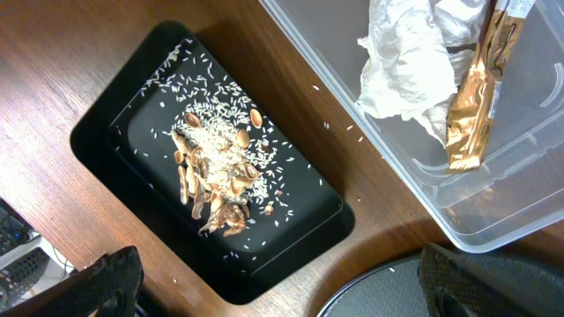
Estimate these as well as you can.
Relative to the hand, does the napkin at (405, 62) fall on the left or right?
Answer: Right.
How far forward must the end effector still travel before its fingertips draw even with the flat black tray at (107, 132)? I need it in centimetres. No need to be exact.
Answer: 24 centimetres.
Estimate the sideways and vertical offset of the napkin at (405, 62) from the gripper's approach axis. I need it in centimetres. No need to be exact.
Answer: Right by 10 centimetres / up by 4 centimetres.
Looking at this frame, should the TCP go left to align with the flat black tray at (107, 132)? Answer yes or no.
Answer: Yes.
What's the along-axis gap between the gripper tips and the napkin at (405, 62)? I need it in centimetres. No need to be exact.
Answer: 17 centimetres.
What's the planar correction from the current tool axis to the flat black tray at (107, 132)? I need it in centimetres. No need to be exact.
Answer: Left by 21 centimetres / down by 5 centimetres.
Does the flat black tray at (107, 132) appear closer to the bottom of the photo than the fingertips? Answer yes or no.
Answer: No.
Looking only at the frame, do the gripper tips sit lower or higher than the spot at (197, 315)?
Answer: Higher.
